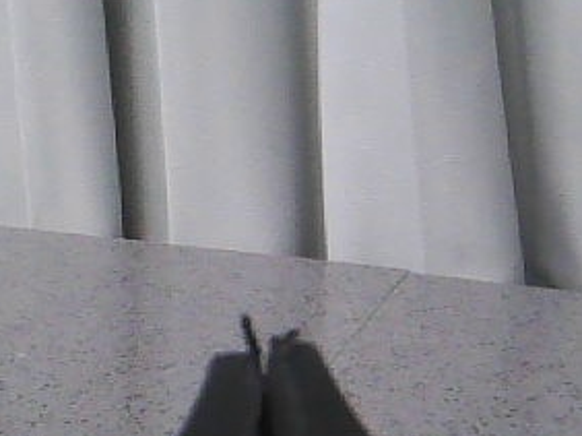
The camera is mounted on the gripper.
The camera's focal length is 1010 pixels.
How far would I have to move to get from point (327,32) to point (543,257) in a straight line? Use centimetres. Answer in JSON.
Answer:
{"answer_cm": 19.6}
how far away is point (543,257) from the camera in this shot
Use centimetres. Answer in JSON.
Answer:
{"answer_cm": 64.3}
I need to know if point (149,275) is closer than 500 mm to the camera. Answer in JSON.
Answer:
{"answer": false}
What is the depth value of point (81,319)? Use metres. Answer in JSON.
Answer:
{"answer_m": 0.573}
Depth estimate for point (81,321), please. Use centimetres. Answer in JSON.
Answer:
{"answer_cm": 56.9}
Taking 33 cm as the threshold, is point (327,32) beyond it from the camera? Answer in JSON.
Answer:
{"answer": true}
